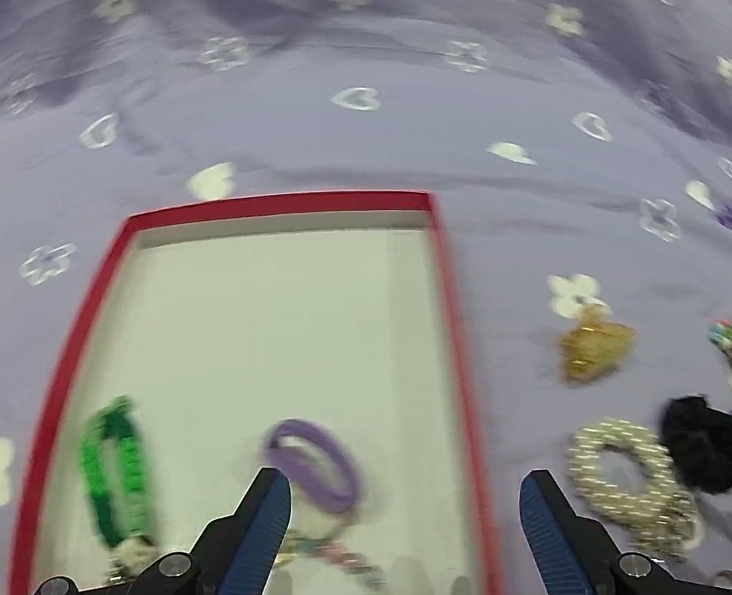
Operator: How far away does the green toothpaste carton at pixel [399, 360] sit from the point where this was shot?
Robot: no green toothpaste carton in this image
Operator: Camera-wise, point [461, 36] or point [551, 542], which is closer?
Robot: point [551, 542]
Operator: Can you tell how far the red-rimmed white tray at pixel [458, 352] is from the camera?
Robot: approximately 202 mm
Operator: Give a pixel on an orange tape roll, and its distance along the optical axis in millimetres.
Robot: orange tape roll not found
